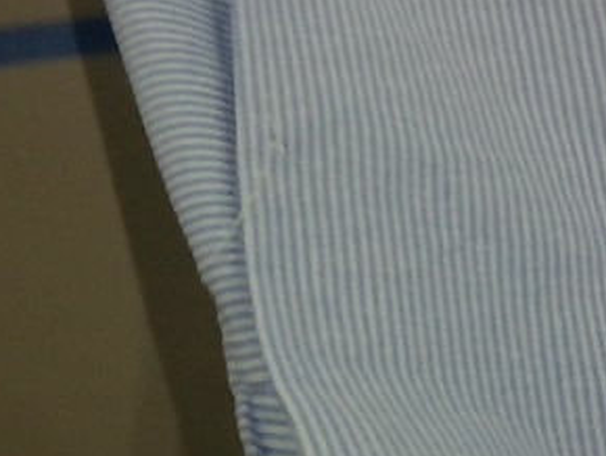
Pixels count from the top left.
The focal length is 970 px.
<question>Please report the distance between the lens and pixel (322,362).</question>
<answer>Approx. 185 millimeters</answer>
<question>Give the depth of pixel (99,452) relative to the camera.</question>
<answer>Approx. 199 millimeters</answer>
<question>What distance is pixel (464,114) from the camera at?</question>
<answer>Approx. 225 millimeters</answer>
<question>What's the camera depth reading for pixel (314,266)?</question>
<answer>Approx. 198 millimeters</answer>
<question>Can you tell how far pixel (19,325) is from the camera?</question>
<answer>Approx. 210 millimeters</answer>
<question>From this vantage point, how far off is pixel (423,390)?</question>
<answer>Approx. 191 millimeters</answer>
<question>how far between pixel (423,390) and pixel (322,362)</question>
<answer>Approx. 22 millimeters</answer>
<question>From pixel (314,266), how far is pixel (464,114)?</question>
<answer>Approx. 55 millimeters</answer>
